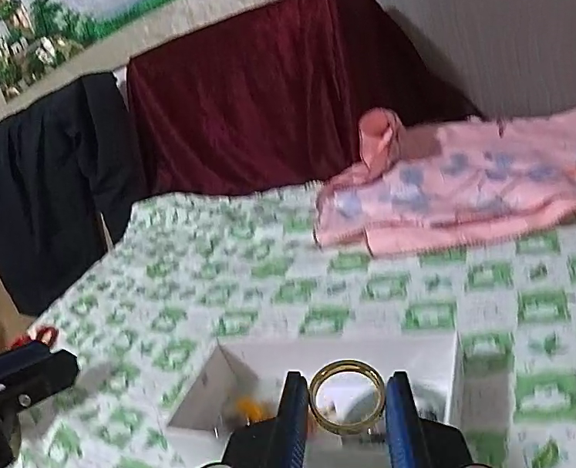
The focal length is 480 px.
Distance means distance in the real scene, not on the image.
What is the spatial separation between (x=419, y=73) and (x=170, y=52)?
16.50 inches

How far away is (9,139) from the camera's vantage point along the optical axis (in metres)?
0.953

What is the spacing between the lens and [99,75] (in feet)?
3.110

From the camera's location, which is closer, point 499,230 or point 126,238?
point 499,230

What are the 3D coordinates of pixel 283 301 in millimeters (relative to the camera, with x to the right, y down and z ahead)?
(-5, 66, 466)

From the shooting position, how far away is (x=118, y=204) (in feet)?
3.159

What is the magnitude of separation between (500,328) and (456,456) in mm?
281

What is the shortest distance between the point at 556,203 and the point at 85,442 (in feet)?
1.641

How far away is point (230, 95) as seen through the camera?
72.4 centimetres

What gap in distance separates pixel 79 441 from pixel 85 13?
981 mm

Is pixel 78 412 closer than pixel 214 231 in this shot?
Yes

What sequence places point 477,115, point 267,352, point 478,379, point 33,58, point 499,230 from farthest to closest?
point 33,58 > point 477,115 > point 499,230 > point 267,352 > point 478,379

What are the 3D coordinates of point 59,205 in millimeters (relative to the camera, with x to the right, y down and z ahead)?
(-512, -71, 974)

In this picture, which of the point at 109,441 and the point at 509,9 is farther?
the point at 509,9

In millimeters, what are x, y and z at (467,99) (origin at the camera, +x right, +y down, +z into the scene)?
(310, -243, 770)

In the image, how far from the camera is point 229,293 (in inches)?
20.31

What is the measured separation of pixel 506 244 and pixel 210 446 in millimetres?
326

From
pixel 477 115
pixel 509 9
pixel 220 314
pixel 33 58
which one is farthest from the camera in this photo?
pixel 33 58

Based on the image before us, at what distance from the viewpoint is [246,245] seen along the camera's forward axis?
2.022ft

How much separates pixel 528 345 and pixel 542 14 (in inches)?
24.35

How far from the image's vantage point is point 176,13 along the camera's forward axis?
2.892 feet

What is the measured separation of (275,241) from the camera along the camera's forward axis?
1.938 feet

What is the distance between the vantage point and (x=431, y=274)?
0.423 metres
